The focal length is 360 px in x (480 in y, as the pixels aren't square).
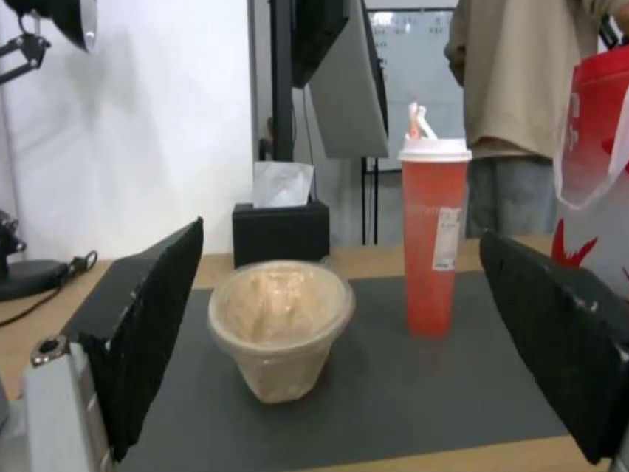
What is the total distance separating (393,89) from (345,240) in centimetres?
98.3

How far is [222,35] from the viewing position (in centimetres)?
82.3

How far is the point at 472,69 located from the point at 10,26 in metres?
1.297

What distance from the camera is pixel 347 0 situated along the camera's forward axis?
0.820 meters

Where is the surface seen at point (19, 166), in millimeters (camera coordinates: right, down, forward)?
(-672, -119, 808)

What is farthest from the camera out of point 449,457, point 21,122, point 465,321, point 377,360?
point 21,122

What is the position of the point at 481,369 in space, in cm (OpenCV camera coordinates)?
(18.3, 11.0, 39.1)

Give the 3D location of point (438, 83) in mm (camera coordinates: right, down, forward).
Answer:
(975, -899, 2824)

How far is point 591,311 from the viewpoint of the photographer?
3.19 inches

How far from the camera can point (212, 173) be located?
0.854 meters

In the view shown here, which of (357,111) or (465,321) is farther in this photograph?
(357,111)

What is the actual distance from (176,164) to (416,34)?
7.991 feet

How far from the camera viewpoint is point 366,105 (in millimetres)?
1828

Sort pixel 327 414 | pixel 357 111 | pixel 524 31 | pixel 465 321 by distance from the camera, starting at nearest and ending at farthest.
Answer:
pixel 327 414
pixel 465 321
pixel 524 31
pixel 357 111

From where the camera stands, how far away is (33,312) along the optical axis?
0.569m

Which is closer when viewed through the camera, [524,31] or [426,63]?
[524,31]

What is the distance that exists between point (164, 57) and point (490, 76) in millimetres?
962

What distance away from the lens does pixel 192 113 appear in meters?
0.834

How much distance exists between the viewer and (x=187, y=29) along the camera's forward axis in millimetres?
813

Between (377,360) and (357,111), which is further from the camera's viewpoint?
(357,111)

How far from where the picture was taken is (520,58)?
3.481 ft

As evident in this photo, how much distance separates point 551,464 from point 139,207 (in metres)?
0.845

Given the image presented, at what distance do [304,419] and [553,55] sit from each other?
3.662ft
